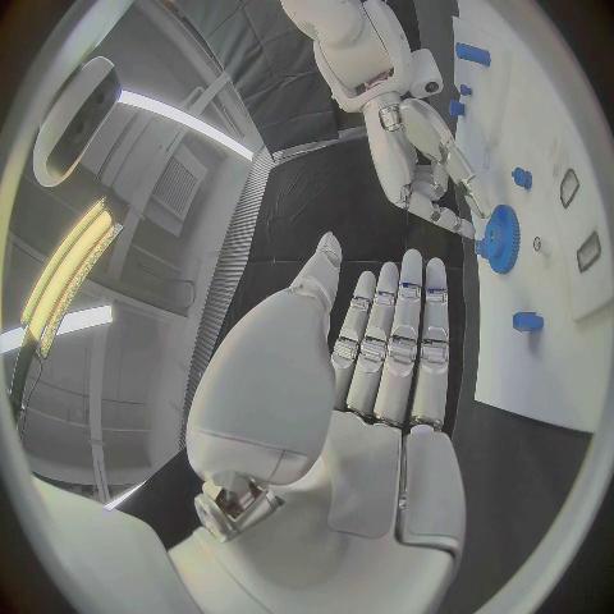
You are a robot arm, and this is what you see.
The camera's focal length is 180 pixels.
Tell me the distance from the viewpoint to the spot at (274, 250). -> about 3.4 feet
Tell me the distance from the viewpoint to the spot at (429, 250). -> about 2.0 feet
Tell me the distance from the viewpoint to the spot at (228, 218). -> about 4.9 feet
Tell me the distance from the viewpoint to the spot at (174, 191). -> about 4.4 feet
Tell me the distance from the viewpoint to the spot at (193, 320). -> about 4.4 feet
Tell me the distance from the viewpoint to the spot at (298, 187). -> about 3.6 feet
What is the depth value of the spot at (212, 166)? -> about 5.4 feet
